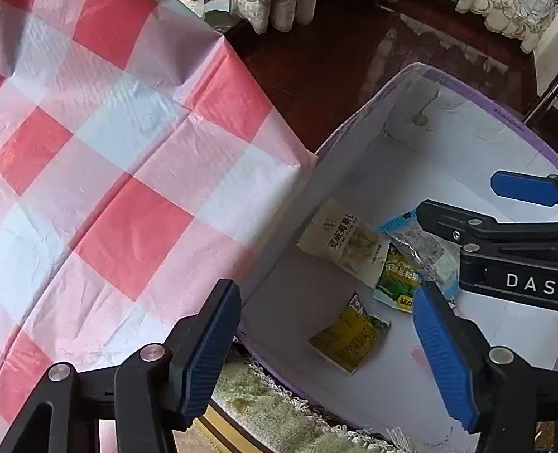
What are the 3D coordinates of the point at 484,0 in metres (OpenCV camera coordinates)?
(0.901, -1.018, 1.092)

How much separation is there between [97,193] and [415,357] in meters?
0.287

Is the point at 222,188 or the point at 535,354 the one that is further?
the point at 535,354

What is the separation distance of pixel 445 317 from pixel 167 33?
0.220 m

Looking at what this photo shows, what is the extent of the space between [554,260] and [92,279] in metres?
0.216

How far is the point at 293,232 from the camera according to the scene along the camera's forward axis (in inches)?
11.86

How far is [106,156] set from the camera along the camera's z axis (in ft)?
0.630

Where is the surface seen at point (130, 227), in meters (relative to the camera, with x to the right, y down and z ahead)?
(-0.081, 0.002, 0.177)

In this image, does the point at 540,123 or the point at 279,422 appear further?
the point at 540,123

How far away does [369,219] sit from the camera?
0.346 metres

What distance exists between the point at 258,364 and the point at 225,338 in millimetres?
88

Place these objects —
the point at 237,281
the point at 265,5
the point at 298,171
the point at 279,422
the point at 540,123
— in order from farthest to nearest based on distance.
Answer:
the point at 540,123 → the point at 265,5 → the point at 298,171 → the point at 237,281 → the point at 279,422

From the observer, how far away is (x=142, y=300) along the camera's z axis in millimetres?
161

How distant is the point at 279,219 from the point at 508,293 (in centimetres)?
12.4

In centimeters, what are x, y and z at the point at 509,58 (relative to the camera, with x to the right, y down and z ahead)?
(113.5, -83.6, 128.3)

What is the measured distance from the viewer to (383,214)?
35.1cm

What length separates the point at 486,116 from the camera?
298 millimetres

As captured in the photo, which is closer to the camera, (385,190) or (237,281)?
(237,281)

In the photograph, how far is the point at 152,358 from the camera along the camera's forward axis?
7.7 centimetres

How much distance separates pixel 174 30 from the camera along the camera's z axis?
7.54 inches

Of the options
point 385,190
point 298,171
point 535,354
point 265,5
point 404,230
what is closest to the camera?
point 298,171

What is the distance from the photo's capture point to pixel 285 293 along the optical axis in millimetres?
306

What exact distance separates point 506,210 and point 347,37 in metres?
1.220
